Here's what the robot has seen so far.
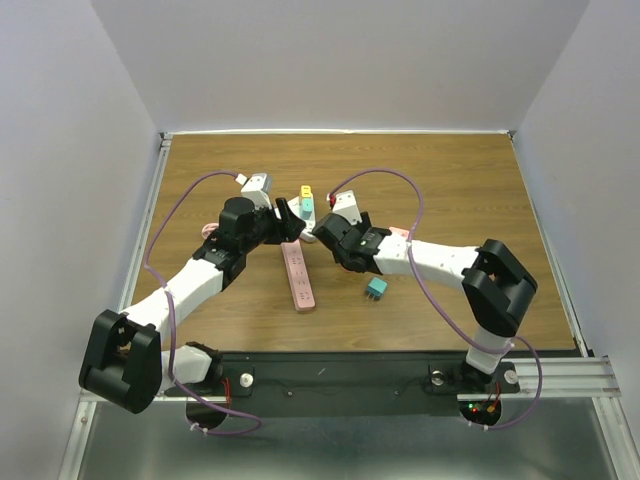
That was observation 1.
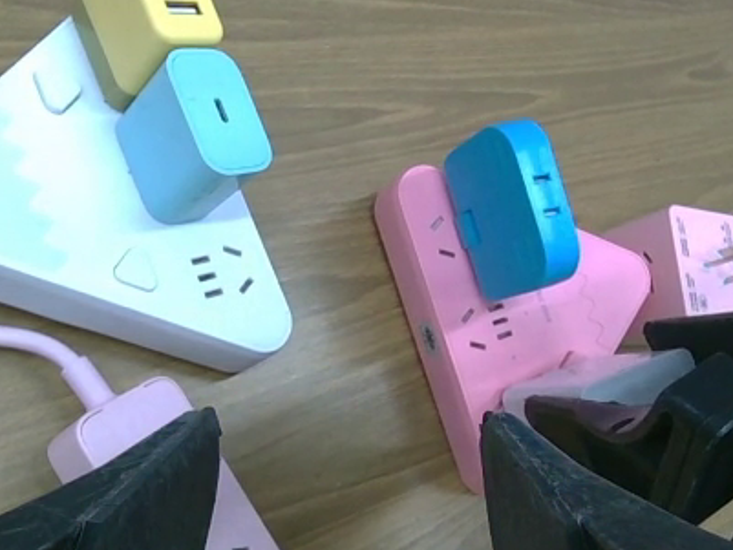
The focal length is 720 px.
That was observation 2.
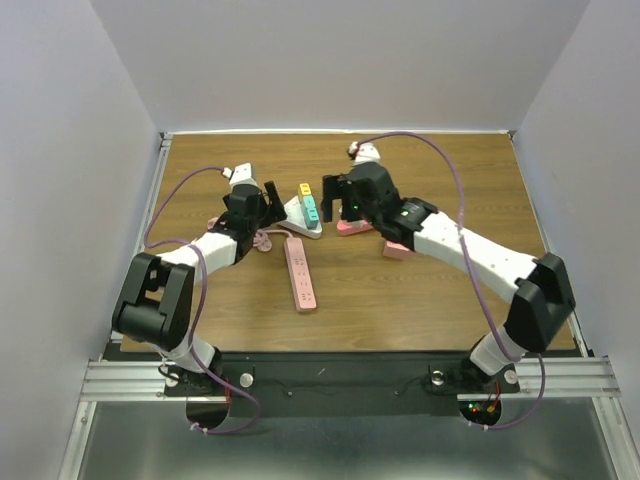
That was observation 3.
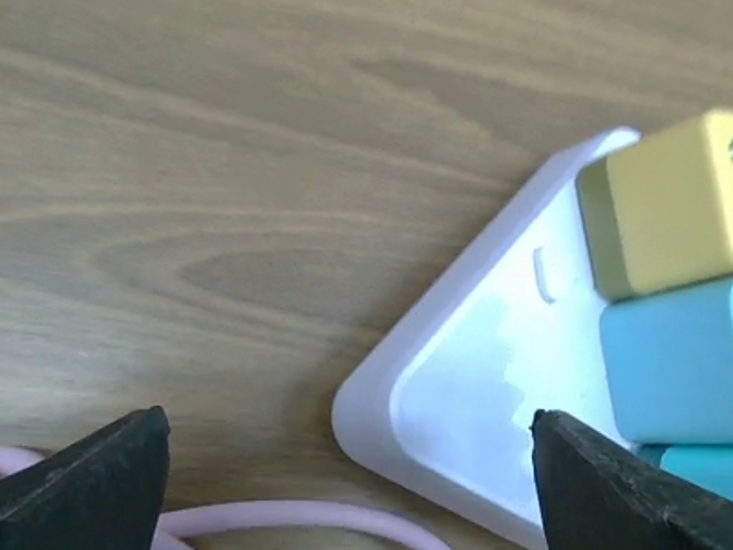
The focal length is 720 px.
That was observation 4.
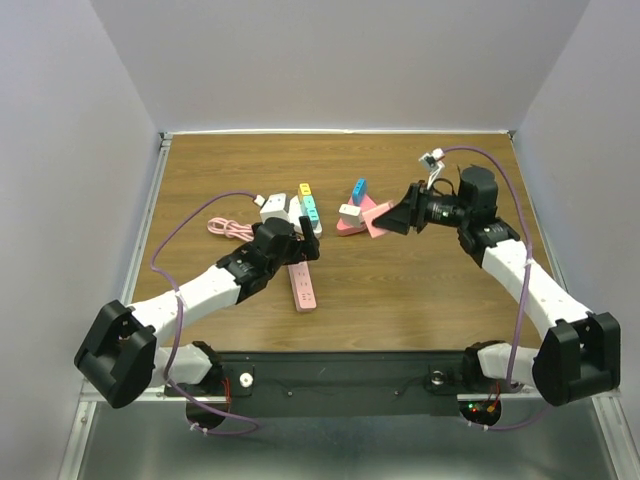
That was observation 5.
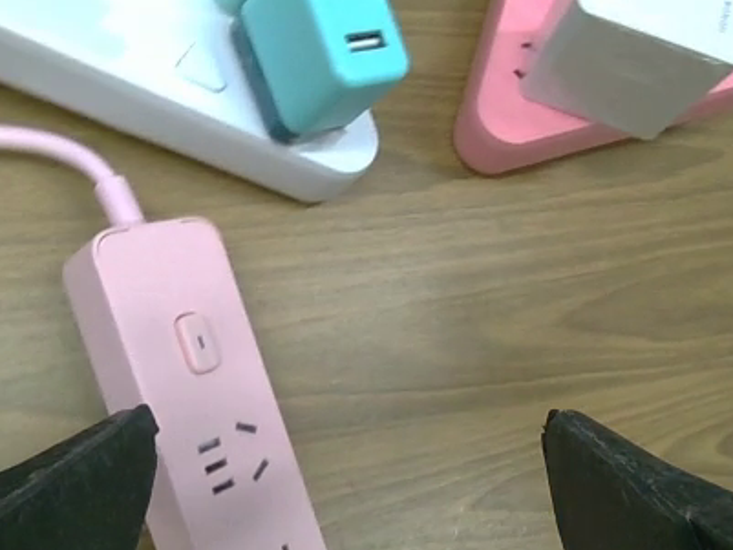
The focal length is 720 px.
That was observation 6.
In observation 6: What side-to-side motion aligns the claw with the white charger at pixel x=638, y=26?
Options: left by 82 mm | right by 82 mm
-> right by 82 mm
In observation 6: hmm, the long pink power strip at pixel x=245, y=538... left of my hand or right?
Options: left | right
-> left
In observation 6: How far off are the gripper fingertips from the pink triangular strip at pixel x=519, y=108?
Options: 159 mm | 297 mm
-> 159 mm
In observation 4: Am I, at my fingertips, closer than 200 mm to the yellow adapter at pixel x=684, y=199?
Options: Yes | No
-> Yes
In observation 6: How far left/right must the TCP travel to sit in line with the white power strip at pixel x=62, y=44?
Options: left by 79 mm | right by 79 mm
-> left by 79 mm
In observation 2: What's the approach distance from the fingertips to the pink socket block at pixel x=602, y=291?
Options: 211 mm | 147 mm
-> 147 mm
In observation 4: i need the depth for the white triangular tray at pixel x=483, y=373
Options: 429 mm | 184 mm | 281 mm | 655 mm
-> 184 mm
